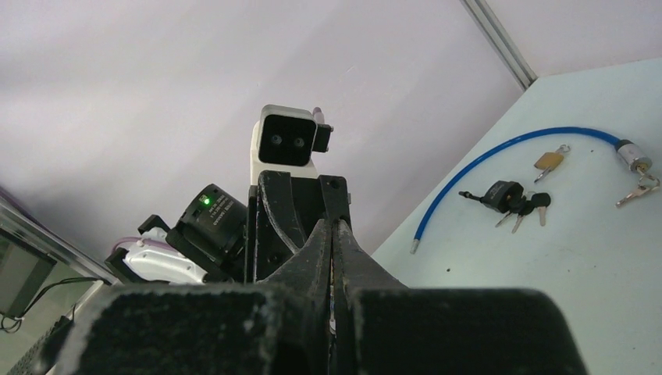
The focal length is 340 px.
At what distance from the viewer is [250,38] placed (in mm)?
700

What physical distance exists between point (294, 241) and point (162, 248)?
316 mm

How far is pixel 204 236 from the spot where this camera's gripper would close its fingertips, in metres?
0.188

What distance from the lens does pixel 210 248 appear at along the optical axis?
0.302 meters

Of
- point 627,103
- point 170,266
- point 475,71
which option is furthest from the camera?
point 475,71

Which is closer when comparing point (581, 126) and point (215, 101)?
point (581, 126)

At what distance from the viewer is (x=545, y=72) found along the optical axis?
784 mm

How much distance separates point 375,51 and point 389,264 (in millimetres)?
478

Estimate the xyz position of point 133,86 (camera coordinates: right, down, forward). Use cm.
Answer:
(-40.2, -20.6, 67.0)

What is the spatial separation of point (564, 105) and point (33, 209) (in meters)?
1.084

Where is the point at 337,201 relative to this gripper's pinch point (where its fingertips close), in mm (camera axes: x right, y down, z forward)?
(3, -8, 91)

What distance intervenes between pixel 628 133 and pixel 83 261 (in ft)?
3.315

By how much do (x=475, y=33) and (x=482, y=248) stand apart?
55.0 cm

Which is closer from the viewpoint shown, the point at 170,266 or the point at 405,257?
the point at 170,266

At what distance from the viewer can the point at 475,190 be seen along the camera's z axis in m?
0.669

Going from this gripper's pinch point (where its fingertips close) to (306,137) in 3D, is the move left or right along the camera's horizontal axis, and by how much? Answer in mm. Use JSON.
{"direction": "left", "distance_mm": 21}

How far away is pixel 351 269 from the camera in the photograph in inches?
3.52

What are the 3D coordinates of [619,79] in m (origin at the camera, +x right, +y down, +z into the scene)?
(0.511, -0.196, 0.594)

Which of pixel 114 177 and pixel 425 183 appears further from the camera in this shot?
pixel 425 183

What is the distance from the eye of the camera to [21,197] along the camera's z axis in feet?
2.188

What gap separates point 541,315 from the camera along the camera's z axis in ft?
0.109

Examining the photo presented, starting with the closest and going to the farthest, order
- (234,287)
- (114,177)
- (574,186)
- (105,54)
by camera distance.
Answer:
(234,287) < (574,186) < (105,54) < (114,177)

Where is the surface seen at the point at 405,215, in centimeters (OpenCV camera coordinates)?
(18.4, 6.7, 86.1)

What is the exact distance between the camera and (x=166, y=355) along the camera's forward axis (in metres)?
0.031

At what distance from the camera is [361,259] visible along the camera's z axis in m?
0.098

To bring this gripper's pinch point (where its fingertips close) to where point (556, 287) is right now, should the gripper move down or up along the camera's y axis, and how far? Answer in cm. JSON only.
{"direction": "down", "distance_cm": 10.5}

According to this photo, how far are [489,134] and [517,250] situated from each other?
0.375m
